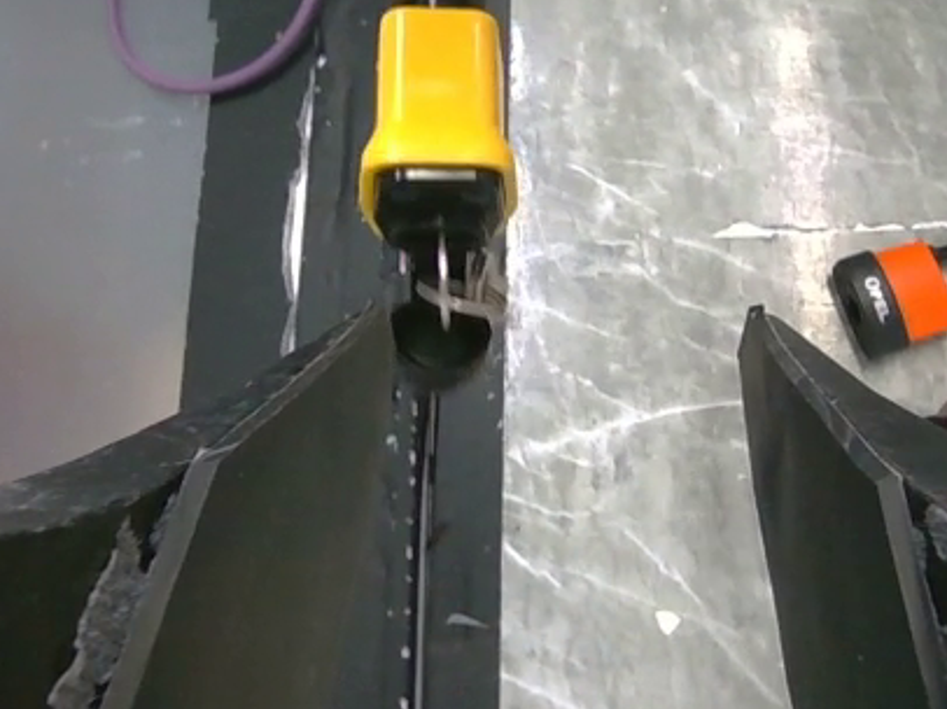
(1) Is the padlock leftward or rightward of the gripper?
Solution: right
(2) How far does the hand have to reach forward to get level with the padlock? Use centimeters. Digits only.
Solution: 15.3
